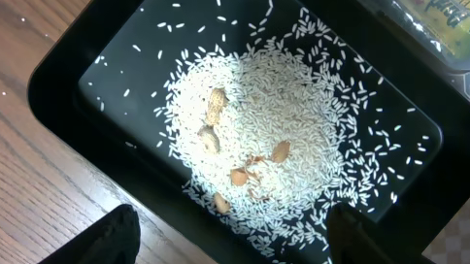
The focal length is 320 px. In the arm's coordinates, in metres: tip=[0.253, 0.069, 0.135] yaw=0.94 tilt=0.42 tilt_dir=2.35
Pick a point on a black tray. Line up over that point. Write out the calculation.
Black tray: pixel (63, 99)
Spot straight below the gripper: (216, 146)
Error right in the picture ≈ -0.110 m
Error up in the picture ≈ 0.035 m
Picture right, in the arm's axes = (cos(yaw), sin(yaw)) = (cos(0.94), sin(0.94)) = (0.590, 0.808)
Picture up, in the arm's axes = (-sin(yaw), cos(yaw)) = (-0.808, 0.590)
Move = error right × picture right + error up × picture up = -0.110 × (0.590, 0.808) + 0.035 × (-0.808, 0.590) = (-0.093, -0.068) m
Target = tip + move = (0.253, 0.069) + (-0.093, -0.068) = (0.160, 0.001) m
Distance to move = √((-0.093)² + (-0.068)²) = 0.115 m
Already lined up (within 0.02 m)? 0.115 ≥ 0.02, so no
